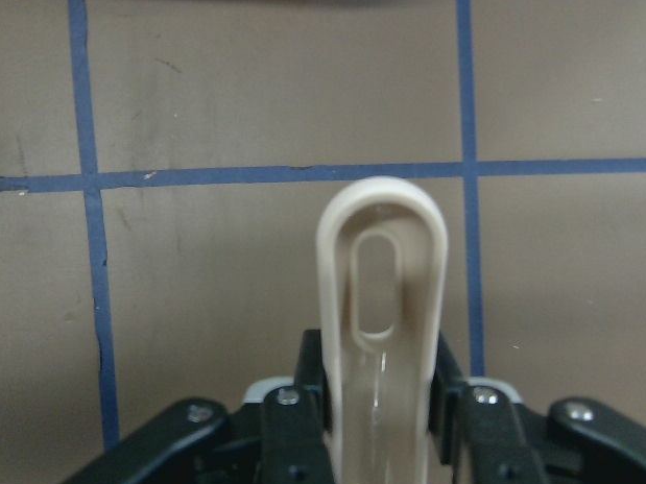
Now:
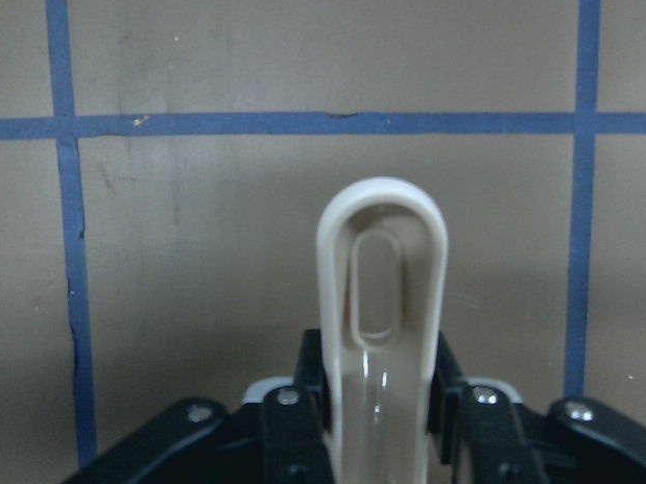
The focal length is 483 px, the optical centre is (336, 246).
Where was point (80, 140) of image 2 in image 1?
[103, 191]
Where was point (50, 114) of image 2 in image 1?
[78, 172]
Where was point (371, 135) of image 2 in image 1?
[322, 181]
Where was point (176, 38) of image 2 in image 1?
[176, 114]
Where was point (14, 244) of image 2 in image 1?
[49, 273]
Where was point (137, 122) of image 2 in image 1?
[147, 177]
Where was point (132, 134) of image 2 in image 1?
[143, 185]
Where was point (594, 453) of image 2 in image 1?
on the gripper
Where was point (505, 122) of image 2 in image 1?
[416, 170]
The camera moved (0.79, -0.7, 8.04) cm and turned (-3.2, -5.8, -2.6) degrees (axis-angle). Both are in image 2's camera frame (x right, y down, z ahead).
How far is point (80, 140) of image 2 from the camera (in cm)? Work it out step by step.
Match in image 1: (103, 191)
Lens distortion: small
Without the rotation = (103, 191) rotated by (3.2, 5.8, 2.6) degrees = (162, 157)
Parallax in x = 162 − 80 = 82 px
Pixels from centre = 162 − 336 = -174 px
Depth = (focal length × move right − pixels from centre × move ahead) ÷ parallax = (483 × 0.79 − (-174) × 8.04) ÷ 82 = (381.57 − (-1398.96)) ÷ 82 = 1780.53 ÷ 82 = 21.7 cm
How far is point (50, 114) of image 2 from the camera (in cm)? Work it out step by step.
Match in image 1: (78, 172)
Lens distortion: small
Without the rotation = (78, 172) rotated by (3.2, 5.8, 2.6) degrees = (140, 138)
Parallax in x = 140 − 50 = 90 px
Pixels from centre = 140 − 336 = -196 px
Depth = (focal length × move right − pixels from centre × move ahead) ÷ parallax = (483 × 0.79 − (-196) × 8.04) ÷ 90 = (381.57 − (-1575.84)) ÷ 90 = 1957.41 ÷ 90 = 21.7 cm
